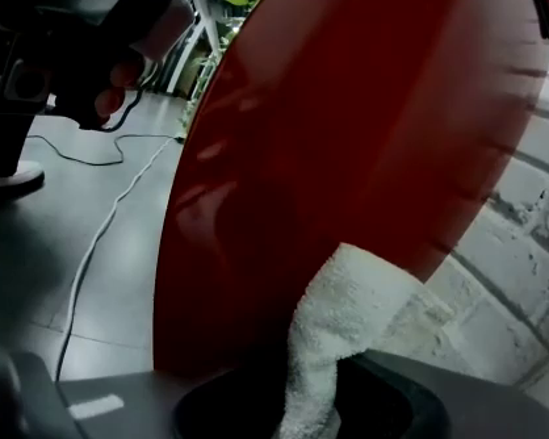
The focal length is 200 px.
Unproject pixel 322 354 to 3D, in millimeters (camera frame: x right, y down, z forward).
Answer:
(20, 61, 75)

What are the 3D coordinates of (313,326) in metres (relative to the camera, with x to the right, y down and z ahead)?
(0.017, 0.049, 0.082)

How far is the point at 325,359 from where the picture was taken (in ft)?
0.245

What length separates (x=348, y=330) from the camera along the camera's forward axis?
0.253 feet

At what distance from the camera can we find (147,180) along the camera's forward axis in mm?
645

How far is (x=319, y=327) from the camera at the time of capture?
0.081 m

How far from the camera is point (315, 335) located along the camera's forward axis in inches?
3.13

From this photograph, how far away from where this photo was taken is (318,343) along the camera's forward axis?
0.254 ft

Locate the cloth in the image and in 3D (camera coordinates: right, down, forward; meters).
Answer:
[338,306], at (0.028, 0.040, 0.081)

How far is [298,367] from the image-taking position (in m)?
0.076

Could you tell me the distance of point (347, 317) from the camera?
0.257 feet

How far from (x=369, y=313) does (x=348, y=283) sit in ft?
0.059

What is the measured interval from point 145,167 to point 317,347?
876 mm

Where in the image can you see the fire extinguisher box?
(344, 116)
